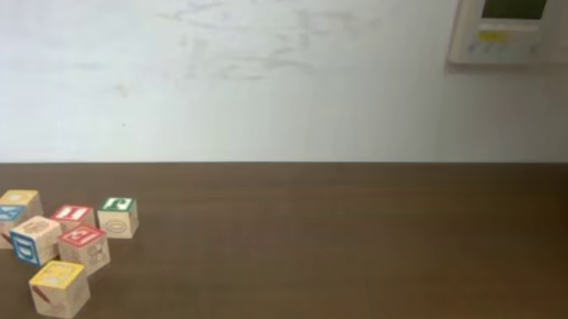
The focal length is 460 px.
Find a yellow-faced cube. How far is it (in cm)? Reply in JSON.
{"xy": [61, 291], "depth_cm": 33.8}
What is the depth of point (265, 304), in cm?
37.7
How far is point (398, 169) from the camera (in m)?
0.64
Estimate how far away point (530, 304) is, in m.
0.40
